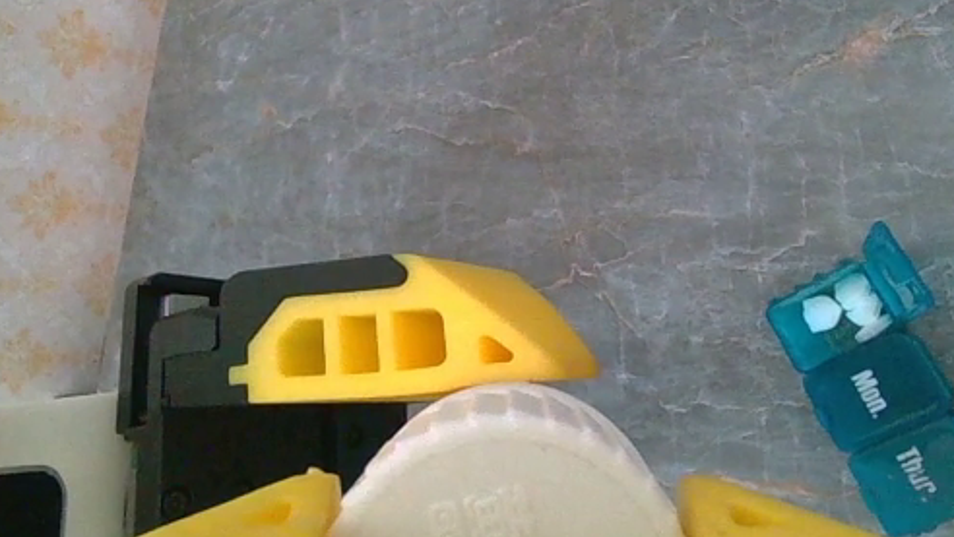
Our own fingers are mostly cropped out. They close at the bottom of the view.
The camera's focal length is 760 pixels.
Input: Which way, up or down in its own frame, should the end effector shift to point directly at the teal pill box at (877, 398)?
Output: down
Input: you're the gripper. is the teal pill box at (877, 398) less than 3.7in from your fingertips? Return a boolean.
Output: false
